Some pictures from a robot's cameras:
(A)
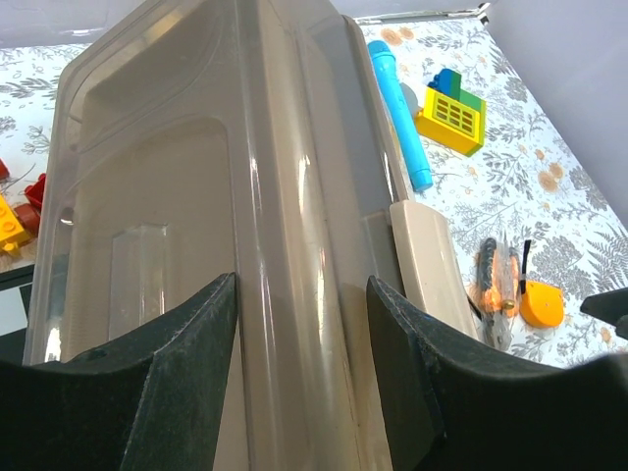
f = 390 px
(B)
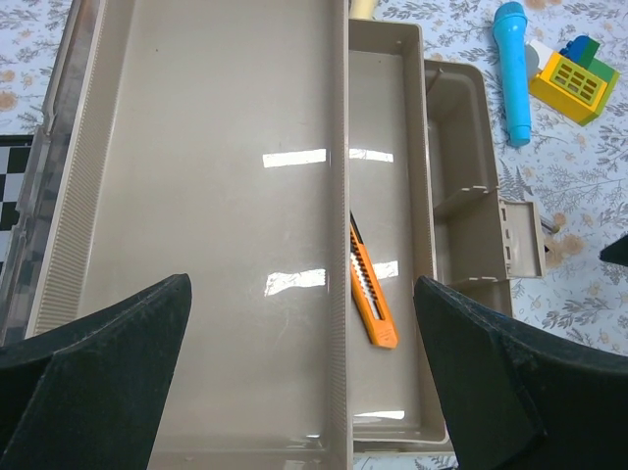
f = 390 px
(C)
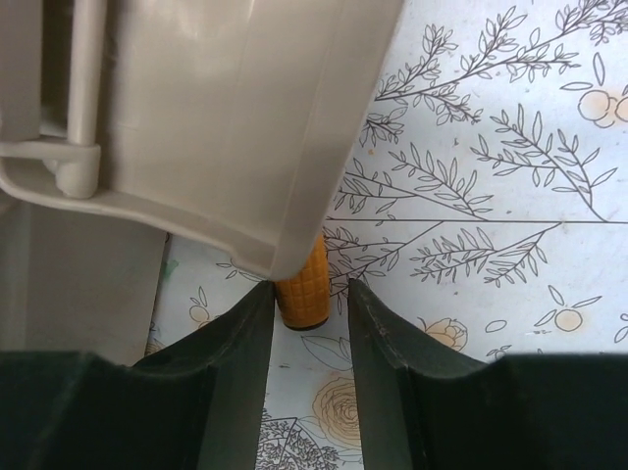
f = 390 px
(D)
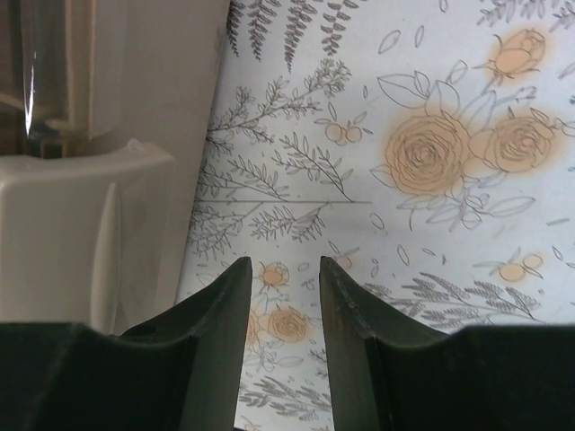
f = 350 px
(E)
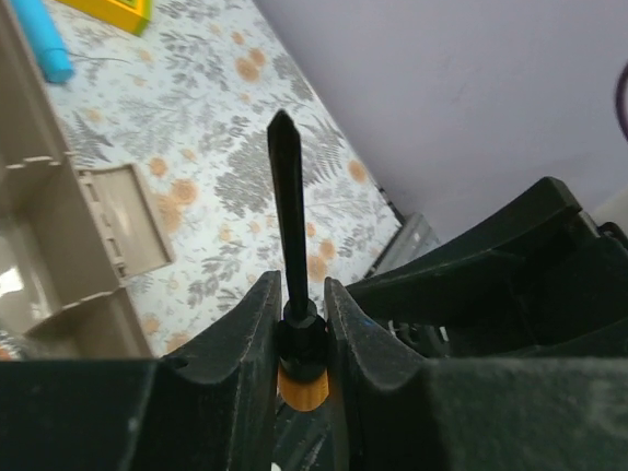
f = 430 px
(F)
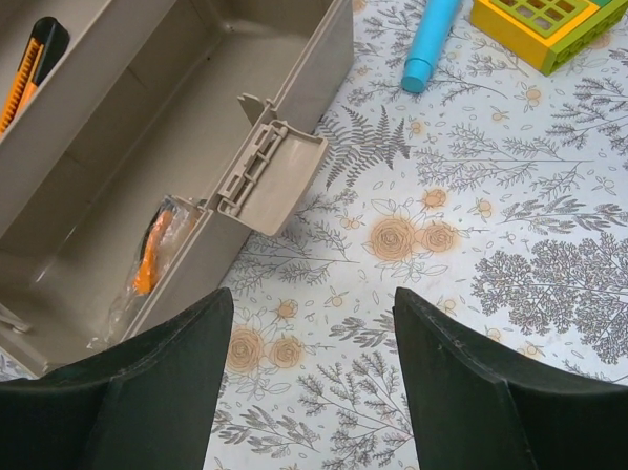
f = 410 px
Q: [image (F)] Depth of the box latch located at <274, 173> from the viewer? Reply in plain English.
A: Looks like 323 millimeters.
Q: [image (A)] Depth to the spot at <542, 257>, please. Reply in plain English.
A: Roughly 559 millimeters from the viewpoint.
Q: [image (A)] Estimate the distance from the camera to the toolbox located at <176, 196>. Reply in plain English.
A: Estimated at 187 millimeters.
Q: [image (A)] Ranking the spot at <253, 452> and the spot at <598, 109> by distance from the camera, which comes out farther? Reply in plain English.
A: The spot at <598, 109> is the farther one.
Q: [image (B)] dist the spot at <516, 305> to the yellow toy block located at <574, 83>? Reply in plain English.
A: It's about 355 millimeters.
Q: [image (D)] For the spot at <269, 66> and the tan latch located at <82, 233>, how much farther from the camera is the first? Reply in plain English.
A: The gap is 86 millimeters.
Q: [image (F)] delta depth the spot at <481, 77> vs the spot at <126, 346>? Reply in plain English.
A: Depth difference is 332 millimeters.
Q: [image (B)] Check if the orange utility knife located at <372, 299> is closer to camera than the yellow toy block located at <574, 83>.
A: Yes.
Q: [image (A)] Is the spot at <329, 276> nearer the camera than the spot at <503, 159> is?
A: Yes.
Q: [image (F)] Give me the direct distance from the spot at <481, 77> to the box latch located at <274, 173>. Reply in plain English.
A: Approximately 253 millimeters.
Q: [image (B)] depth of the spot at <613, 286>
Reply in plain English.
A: It's roughly 527 millimeters from the lens.
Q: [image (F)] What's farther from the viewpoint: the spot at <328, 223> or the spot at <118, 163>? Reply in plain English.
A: The spot at <118, 163> is deeper.
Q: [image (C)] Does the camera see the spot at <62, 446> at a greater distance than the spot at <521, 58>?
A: No.
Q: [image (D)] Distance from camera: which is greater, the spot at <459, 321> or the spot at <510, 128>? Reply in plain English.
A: The spot at <459, 321>, by depth.
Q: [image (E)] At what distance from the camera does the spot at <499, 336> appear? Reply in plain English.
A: The depth is 209 millimeters.
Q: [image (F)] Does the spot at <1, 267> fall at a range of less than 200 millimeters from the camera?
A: No.
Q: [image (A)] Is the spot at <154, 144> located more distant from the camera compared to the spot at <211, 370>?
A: Yes.
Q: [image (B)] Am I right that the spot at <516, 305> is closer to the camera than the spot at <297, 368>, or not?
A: No.
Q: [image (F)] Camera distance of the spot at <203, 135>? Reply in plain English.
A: Close to 465 millimeters.
